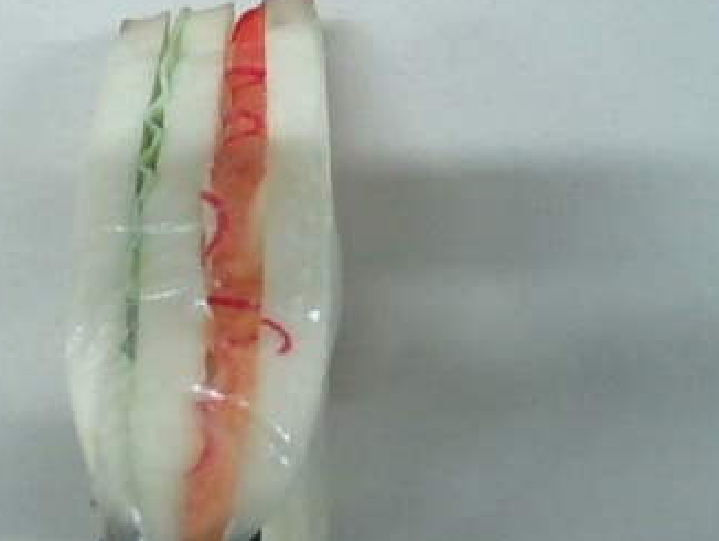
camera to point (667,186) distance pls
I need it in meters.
0.249 m
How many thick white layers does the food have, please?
Three.
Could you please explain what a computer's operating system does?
It manages the computer's hardware and lets other programs run on it.
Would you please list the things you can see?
A sandwich with green and orange-red fillings in clear wrap, on a pale grey surface.
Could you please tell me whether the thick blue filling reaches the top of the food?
The thick filling is orange-red, not blue; it does.
